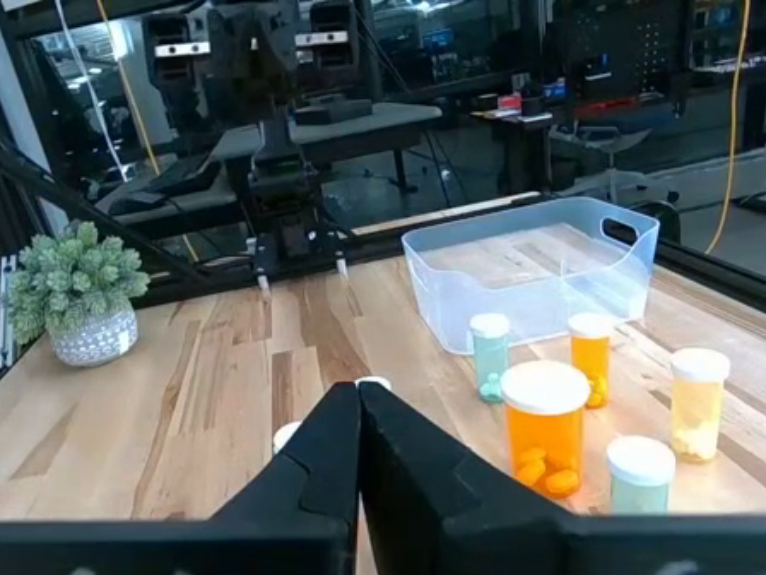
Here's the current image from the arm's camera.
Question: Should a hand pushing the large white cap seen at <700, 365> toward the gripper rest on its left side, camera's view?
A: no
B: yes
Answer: A

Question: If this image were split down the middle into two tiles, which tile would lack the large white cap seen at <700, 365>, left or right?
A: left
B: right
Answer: A

